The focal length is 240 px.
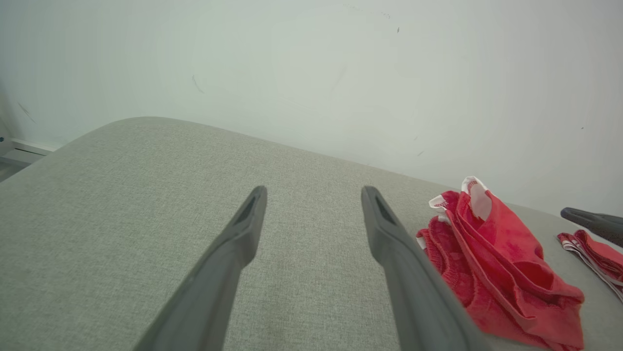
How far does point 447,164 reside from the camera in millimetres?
608

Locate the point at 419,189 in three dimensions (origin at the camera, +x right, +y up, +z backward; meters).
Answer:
(0.197, -0.039, -0.417)

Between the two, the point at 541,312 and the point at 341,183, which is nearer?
the point at 541,312

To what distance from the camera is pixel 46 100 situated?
1.786 ft

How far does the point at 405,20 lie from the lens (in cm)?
45.1

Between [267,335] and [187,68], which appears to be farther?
[187,68]

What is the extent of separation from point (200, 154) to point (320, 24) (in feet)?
1.112

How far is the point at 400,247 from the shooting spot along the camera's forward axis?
71mm

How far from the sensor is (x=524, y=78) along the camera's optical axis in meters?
0.498

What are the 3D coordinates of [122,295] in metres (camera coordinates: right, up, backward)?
(-0.135, -0.093, -0.167)

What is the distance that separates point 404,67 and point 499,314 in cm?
45.2

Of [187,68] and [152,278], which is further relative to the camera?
[187,68]

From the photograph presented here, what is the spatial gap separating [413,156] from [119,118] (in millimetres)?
733

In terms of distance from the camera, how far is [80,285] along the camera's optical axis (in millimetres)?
165

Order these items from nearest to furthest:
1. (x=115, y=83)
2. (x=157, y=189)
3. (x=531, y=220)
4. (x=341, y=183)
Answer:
1. (x=157, y=189)
2. (x=341, y=183)
3. (x=531, y=220)
4. (x=115, y=83)

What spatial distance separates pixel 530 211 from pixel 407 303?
24.95 inches

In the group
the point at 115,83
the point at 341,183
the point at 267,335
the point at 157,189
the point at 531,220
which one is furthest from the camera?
the point at 115,83

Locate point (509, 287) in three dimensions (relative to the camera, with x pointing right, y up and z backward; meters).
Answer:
(0.175, -0.104, -0.197)

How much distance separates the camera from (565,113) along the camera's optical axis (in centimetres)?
53.2

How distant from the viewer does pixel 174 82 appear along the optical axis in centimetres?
52.0

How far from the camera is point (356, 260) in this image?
239 mm

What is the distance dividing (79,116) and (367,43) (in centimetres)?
70.0

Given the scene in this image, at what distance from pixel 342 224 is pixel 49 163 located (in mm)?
354
